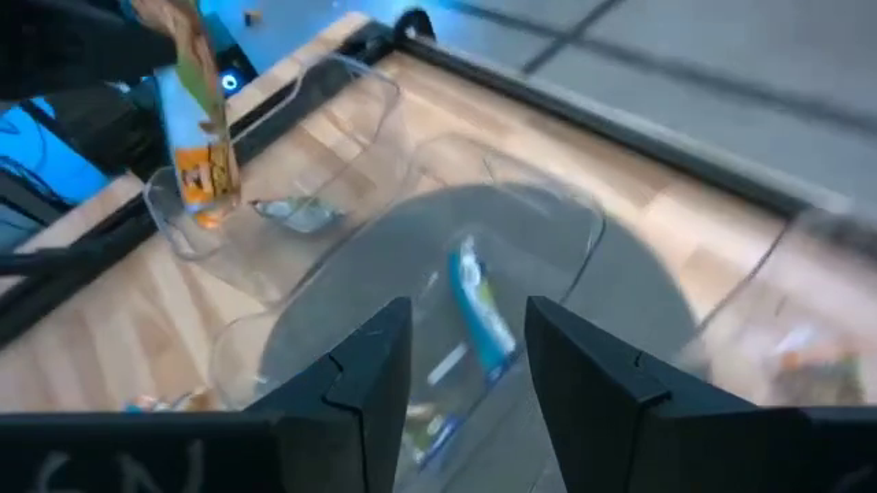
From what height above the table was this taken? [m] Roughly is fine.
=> The camera is at 0.35 metres.
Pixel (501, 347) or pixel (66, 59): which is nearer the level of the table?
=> It's pixel (501, 347).
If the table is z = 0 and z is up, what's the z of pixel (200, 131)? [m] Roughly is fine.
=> It's 0.24 metres up.
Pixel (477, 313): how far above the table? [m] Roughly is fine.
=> It's 0.03 metres up.
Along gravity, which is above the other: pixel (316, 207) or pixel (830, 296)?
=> Pixel (316, 207) is higher.
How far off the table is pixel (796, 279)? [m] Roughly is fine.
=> It's 0.00 metres up.
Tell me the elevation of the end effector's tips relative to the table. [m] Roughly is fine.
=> I'd estimate 0.25 metres.
